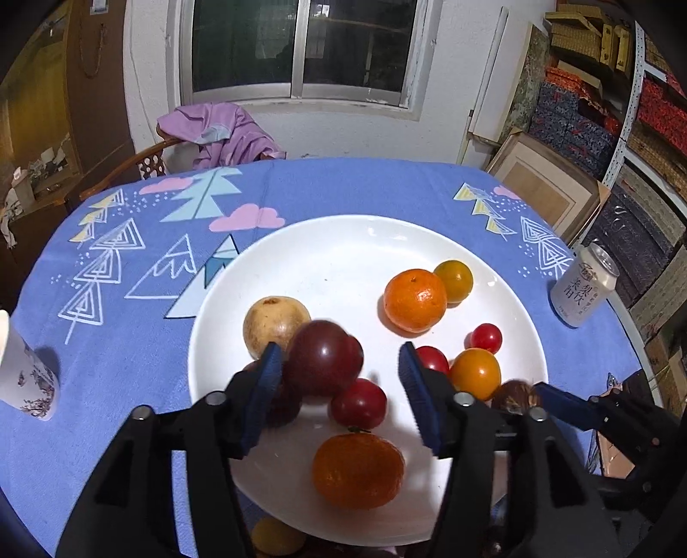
[request] How far is pixel (416, 287) from where the picture was taken in metres? Return JSON.
[reply] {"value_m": 0.176}
[request] Find the real distance, not the image one, between pixel (439, 433) and pixel (416, 287). I need it in metres. Return JSON.
[reply] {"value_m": 0.121}
[request] What distance is pixel (379, 311) from the camera at in metres? Return JSON.
[reply] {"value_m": 0.210}
